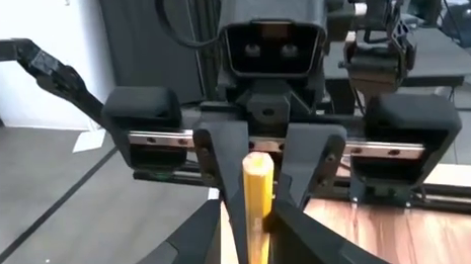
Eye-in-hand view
Looking at the image, how far left or right of the fingertips is the yellow pencil at x=257, y=161? Tell me briefly.

For the yellow pencil at x=257, y=161: 0.001 m right.

how far is the yellow pencil at x=257, y=161 off the gripper line vertically in the hand cam
Tell me briefly.

About 0.021 m up.

